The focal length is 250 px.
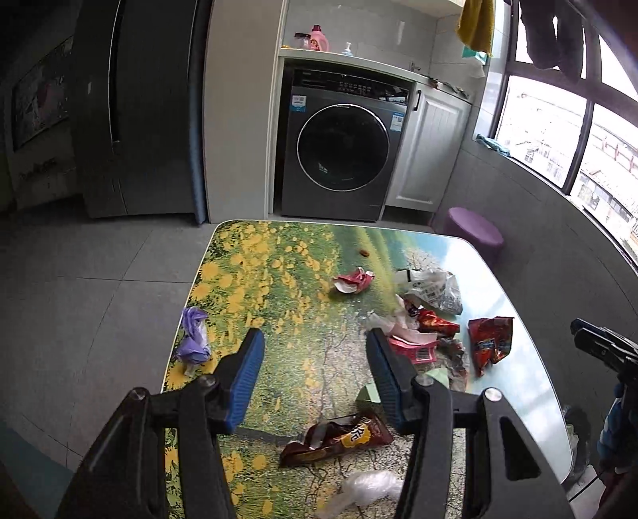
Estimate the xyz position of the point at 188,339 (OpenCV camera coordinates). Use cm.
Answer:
(-14.1, 7.8, 23.7)

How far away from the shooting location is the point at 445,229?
1.007 m

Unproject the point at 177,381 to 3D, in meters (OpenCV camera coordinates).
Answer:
(-0.157, 0.127, 0.224)

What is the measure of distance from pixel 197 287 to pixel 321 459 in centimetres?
28.2

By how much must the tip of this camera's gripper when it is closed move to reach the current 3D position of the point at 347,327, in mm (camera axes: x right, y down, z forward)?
(43, 42, 185)

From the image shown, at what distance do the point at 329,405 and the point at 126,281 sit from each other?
3.647 ft

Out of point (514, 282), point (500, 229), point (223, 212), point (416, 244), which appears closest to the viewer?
point (416, 244)

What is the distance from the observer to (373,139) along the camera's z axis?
1.110 meters

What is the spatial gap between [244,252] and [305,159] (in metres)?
0.931

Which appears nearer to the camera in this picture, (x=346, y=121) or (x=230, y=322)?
(x=230, y=322)

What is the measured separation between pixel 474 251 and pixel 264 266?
18.98 inches

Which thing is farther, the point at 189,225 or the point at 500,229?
the point at 189,225

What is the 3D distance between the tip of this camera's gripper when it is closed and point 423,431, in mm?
84

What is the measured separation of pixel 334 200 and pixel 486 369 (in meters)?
1.199

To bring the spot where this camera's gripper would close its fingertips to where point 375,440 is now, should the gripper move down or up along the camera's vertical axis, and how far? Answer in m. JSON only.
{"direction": "down", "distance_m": 0.127}

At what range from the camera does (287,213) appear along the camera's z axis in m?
1.374

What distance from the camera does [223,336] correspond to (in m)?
0.281

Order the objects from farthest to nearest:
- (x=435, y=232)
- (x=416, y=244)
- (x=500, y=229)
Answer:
(x=435, y=232), (x=500, y=229), (x=416, y=244)

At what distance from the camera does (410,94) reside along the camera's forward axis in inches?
38.27

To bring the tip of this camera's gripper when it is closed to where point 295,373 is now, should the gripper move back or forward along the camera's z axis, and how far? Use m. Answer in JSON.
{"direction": "forward", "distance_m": 0.127}

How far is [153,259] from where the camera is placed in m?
1.017

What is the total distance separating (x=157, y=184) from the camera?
3.554 ft

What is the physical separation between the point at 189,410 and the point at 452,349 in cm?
31.8

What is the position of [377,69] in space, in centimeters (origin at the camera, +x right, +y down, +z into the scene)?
(30.5, -98.2, 87.9)

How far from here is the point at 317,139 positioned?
109.6 centimetres

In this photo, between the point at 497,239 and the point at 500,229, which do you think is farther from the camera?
the point at 500,229

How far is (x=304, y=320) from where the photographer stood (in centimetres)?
31.6
